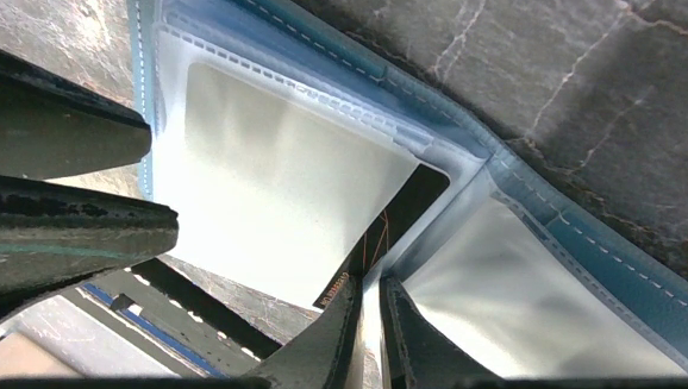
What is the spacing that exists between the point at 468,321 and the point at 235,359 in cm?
18.4

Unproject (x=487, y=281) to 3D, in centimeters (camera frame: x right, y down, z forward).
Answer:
(3.3, 2.0, 11.6)

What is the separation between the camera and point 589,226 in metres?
0.098

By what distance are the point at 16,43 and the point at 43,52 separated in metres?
0.013

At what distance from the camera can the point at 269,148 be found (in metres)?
0.117

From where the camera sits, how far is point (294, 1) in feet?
0.340

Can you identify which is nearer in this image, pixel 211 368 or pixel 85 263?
pixel 85 263

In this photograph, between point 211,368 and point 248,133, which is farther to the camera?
point 211,368

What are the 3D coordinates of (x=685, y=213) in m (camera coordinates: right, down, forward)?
(0.061, 0.003, 0.088)

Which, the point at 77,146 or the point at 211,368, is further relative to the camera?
the point at 211,368

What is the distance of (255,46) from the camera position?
0.102 meters

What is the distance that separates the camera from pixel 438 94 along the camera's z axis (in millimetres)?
98

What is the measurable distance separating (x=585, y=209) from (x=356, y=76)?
0.171 ft

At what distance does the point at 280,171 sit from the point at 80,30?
0.075 m

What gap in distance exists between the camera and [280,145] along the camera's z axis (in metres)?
0.115

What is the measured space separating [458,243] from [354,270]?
34 millimetres

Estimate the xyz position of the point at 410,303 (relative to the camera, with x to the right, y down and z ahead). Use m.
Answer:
(0.015, 0.025, 0.114)

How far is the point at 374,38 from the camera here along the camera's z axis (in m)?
0.100

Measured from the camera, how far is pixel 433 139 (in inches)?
3.80

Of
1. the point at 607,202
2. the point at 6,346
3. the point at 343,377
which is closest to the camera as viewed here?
the point at 343,377

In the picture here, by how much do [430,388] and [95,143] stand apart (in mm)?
84

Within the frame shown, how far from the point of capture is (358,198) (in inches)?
4.56

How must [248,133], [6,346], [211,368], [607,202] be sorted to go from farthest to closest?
1. [6,346]
2. [211,368]
3. [248,133]
4. [607,202]
